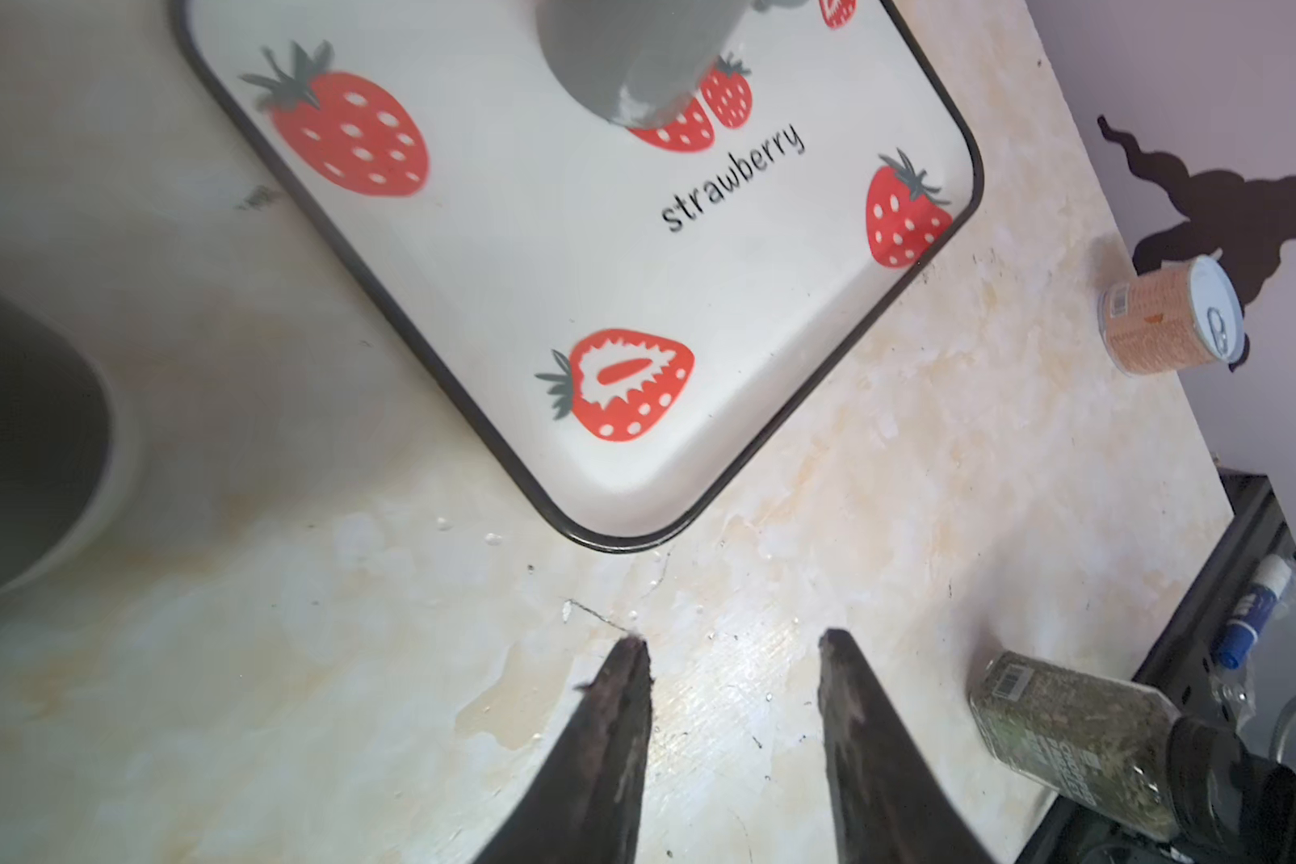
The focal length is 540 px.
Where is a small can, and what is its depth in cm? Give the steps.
Pixel: (1169, 318)
Endpoints: (1157, 271), (1183, 367)
Apparent size = sqrt((1183 - 1157)^2 + (367 - 271)^2) = 99 px
True size: about 7.0 cm
Depth = focal length * true size / apparent size = 540 * 7.0 / 99 = 38.2 cm
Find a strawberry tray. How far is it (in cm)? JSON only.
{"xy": [626, 288], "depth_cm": 24.8}
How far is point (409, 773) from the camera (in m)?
0.18
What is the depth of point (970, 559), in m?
0.32
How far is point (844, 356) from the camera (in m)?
0.28
